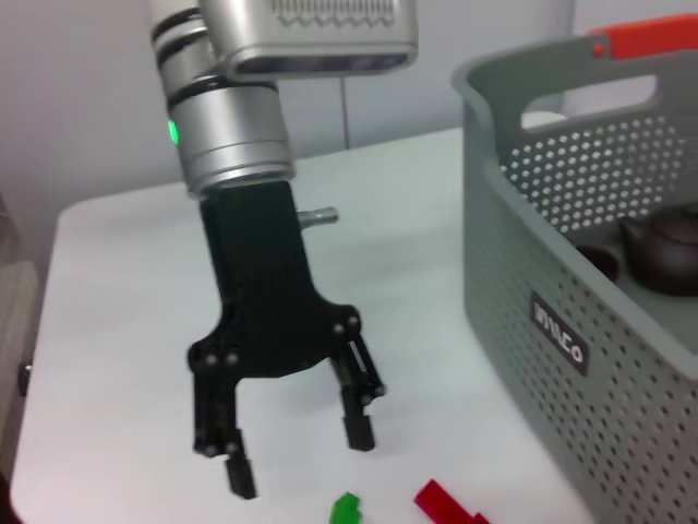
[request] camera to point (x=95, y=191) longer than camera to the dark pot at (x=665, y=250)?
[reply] Yes
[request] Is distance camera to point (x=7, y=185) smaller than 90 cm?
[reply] Yes
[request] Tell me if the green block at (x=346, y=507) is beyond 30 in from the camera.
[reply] No
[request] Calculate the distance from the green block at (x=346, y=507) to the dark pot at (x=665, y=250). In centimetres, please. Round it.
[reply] 31
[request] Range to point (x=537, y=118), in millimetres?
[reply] 812
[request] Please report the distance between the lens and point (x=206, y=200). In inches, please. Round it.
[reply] 13
